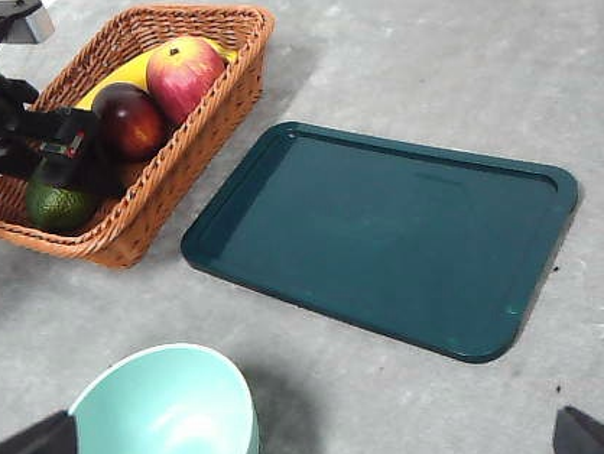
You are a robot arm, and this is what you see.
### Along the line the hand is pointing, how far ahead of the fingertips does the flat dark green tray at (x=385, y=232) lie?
About 0.342 m.

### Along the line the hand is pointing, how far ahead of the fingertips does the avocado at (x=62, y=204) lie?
About 0.395 m.

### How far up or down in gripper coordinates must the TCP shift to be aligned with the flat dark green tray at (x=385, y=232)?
Down 0.070 m.

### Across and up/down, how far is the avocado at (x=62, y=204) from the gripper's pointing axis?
Left 0.198 m, down 0.064 m.

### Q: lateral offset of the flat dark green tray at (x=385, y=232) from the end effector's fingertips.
Right 0.050 m.

